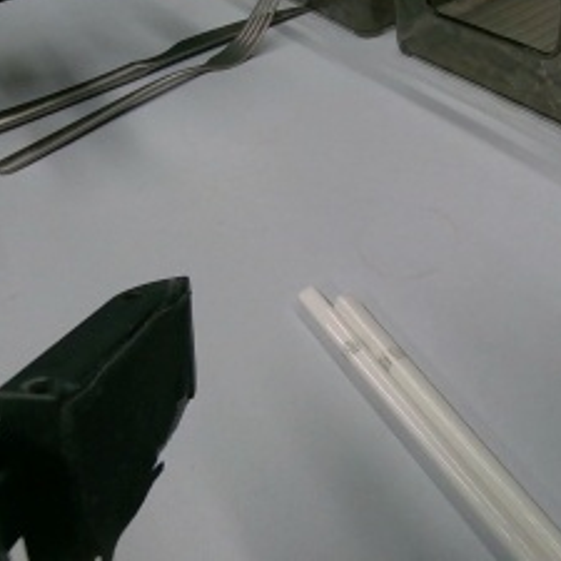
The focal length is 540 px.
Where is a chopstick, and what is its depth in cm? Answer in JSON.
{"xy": [517, 524], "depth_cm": 13.8}
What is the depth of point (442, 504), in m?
0.144
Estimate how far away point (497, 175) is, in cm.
23.2
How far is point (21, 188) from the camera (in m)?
0.275
